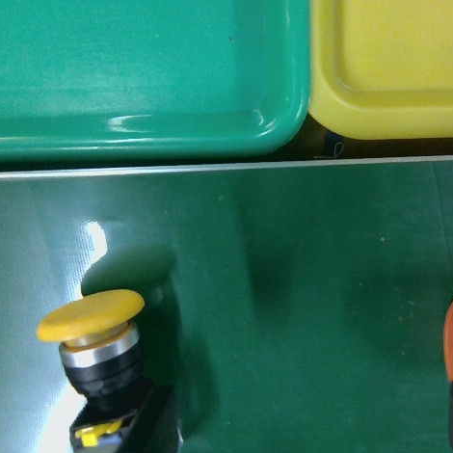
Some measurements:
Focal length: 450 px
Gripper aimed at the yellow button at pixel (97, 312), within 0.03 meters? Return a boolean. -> false
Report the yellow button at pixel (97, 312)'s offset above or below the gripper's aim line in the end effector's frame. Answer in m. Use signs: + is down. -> -0.027
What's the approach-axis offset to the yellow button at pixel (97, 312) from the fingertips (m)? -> 0.007
